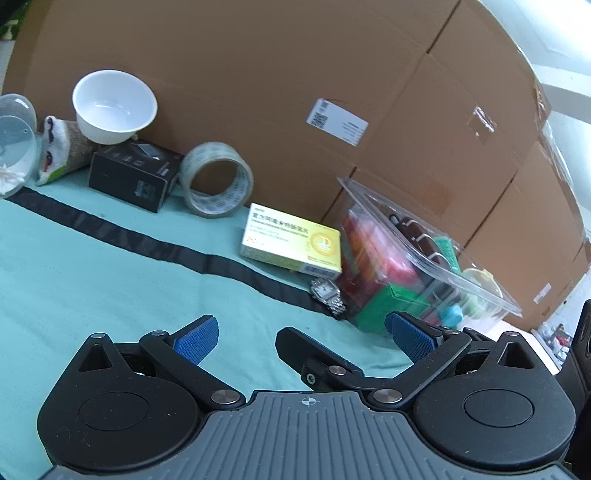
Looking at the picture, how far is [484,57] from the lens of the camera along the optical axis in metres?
0.301

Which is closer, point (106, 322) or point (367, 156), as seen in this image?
point (106, 322)

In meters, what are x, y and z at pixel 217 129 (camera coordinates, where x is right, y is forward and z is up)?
(-0.119, 0.338, 0.167)

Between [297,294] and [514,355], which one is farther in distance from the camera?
[297,294]

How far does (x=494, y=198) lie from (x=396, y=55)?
0.366 m

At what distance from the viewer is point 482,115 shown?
14.51 inches

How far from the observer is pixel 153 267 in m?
0.219

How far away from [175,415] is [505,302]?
1.378 ft

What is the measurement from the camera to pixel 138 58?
25.2 centimetres

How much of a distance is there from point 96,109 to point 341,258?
383mm

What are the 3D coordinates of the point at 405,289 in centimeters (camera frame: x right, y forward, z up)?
(11.0, 28.6, -4.2)

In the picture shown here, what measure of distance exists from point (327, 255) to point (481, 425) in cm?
29.3

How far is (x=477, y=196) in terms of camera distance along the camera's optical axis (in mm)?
471

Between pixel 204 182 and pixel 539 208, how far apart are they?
0.776 metres

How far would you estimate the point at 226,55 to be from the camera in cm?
28.0

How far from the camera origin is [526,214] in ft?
1.719

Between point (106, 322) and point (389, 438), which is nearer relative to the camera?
point (389, 438)

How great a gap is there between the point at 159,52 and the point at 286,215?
0.954 ft

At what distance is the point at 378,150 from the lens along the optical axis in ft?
1.281

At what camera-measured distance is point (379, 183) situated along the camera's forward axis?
424 mm

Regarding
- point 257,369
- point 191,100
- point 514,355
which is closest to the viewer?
point 514,355

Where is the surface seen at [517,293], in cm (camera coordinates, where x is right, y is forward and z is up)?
(70.4, 70.9, -14.0)

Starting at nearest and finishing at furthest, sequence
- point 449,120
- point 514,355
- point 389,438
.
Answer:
point 389,438 < point 514,355 < point 449,120
